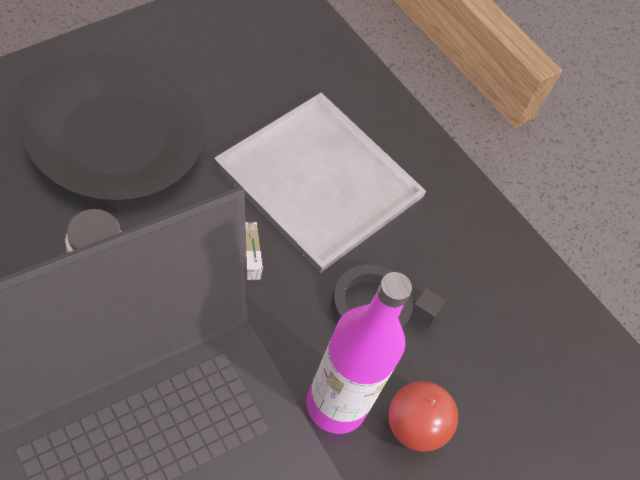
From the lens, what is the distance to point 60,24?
8.114 feet

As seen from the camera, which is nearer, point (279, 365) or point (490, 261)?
point (279, 365)

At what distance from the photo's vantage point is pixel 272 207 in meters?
1.272

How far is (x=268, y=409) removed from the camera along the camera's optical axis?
3.632ft

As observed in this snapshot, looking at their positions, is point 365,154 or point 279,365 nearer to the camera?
point 279,365

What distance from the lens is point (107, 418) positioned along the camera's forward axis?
3.497 feet

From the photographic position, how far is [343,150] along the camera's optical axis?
4.419ft

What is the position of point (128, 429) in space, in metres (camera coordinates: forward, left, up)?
(1.064, 0.220, -0.218)

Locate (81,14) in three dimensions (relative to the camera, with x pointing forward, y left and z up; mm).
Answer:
(2505, 644, 609)

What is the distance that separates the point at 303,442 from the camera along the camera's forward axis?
1.093m

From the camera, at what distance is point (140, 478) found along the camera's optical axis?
1.037m

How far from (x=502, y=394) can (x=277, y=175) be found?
16.82 inches

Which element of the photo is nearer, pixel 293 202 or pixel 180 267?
pixel 180 267

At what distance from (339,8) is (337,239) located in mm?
1578

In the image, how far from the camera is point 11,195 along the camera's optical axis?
121.3 cm

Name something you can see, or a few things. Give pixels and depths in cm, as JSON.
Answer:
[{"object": "tray", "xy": [319, 180], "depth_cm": 131.1}, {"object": "cube", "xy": [427, 307], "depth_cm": 119.9}]

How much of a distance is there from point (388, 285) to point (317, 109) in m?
0.551

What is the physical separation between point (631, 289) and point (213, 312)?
153.4 cm
